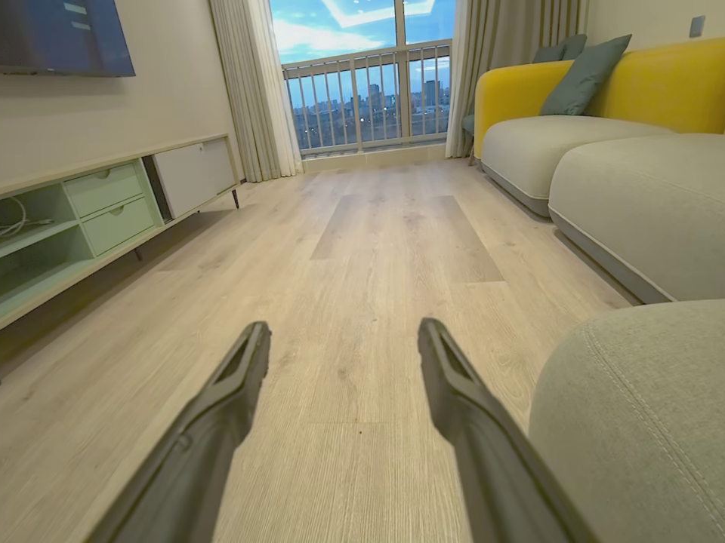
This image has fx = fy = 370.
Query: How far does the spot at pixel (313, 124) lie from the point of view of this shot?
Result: Roughly 3.724 m.
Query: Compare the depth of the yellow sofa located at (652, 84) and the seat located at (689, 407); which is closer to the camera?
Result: The seat sits closer.
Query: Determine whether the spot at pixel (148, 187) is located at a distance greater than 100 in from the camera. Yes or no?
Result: no
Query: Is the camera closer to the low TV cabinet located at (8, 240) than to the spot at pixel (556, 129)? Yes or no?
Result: yes
